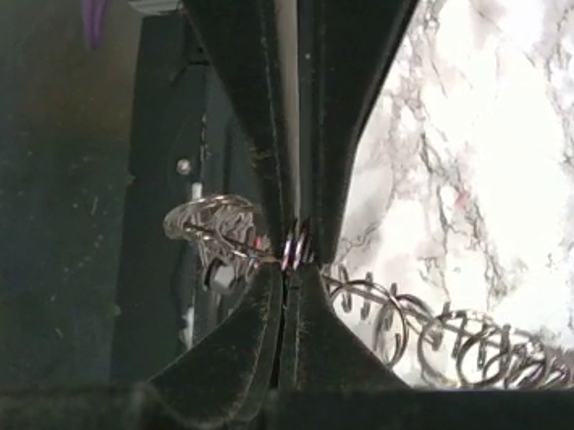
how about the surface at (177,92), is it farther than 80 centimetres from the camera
no

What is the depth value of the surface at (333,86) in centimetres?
11.5 centimetres

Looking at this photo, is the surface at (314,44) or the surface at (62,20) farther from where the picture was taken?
the surface at (62,20)

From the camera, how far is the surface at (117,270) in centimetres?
48.9 centimetres

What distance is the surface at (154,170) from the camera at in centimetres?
49.9 centimetres

